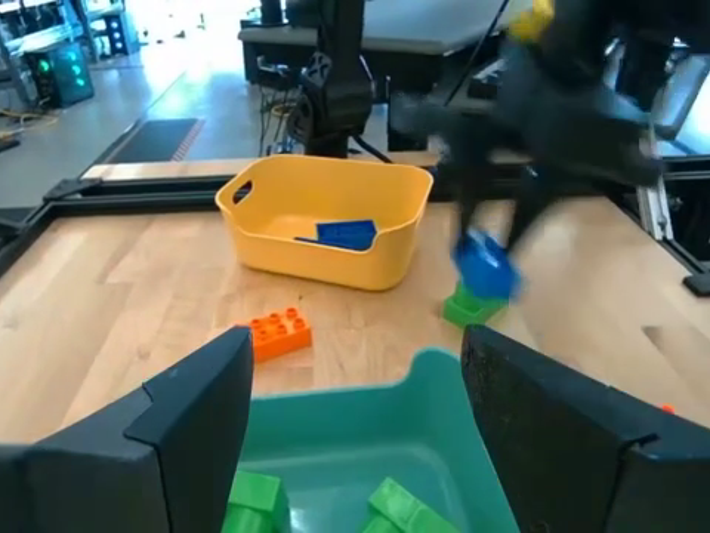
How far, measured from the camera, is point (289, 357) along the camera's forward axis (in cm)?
39.8

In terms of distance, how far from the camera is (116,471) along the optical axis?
4.8 centimetres

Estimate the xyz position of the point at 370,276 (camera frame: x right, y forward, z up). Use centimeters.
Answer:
(1.3, 45.5, -0.9)

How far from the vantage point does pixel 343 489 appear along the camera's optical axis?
297 millimetres

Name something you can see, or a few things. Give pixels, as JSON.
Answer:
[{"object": "green block", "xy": [471, 308]}]

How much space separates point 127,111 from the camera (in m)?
3.845

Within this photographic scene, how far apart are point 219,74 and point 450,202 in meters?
4.694

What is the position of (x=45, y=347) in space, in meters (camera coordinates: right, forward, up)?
(-0.277, 0.401, -0.072)

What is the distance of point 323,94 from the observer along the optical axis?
539 mm

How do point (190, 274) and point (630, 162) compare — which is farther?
point (190, 274)

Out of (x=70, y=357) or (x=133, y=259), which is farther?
(x=133, y=259)

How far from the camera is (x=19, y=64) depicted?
12.137 ft

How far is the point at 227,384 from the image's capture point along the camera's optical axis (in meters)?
0.085

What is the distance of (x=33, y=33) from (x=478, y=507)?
16.577ft

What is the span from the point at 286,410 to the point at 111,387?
16.3 centimetres

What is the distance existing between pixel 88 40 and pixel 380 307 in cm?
552.9

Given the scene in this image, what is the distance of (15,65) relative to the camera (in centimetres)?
360.9

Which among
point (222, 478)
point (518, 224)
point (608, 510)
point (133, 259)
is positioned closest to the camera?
point (608, 510)
